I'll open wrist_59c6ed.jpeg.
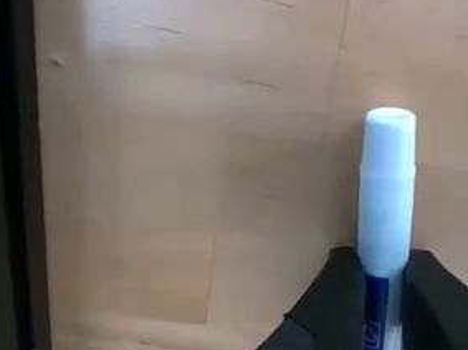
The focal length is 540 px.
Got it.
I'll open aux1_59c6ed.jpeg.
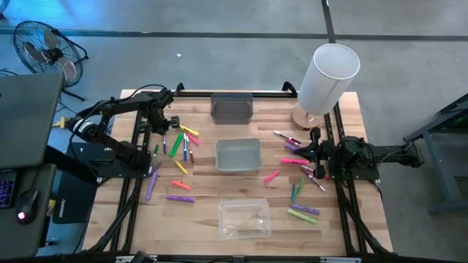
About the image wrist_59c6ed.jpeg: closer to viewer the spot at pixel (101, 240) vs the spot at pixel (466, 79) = The spot at pixel (466, 79).
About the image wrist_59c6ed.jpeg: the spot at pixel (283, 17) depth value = 77 millimetres.
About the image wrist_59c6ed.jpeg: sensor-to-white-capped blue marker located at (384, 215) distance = 80 millimetres.
